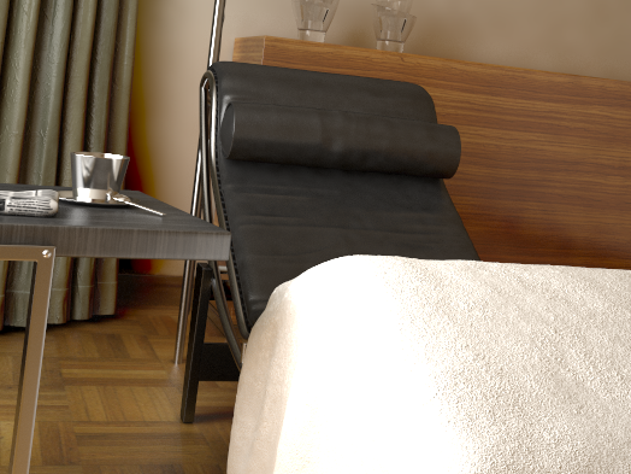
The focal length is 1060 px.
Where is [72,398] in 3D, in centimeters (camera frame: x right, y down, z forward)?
(-54, 35, 252)

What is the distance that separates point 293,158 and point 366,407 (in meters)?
1.14

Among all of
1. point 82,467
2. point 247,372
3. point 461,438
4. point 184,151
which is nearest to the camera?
point 461,438

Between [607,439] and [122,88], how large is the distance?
2.27 m

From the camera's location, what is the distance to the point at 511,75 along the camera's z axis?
3.36m

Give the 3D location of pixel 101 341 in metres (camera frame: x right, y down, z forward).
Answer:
(-0.59, 0.28, 3.05)

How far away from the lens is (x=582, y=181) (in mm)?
3491

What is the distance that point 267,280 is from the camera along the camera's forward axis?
2.16 meters

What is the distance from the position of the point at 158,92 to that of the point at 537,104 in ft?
4.07

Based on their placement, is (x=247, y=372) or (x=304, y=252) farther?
(x=304, y=252)

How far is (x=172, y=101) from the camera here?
3505mm

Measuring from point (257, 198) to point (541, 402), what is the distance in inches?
46.5

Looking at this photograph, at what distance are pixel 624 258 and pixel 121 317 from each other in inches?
64.9

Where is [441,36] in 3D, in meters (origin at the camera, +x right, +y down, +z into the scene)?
(0.45, -0.71, 3.74)

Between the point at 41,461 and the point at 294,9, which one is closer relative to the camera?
the point at 41,461

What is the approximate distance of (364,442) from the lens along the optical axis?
1.36 meters

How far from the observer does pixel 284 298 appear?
5.73 ft

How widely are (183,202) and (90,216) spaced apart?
193 cm

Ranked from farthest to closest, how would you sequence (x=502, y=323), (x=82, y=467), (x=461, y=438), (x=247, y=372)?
(x=82, y=467), (x=247, y=372), (x=502, y=323), (x=461, y=438)

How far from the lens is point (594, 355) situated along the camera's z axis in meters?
1.40

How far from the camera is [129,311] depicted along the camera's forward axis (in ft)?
11.4

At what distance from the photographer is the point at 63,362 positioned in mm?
2809

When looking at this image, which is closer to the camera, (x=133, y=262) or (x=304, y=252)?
(x=304, y=252)
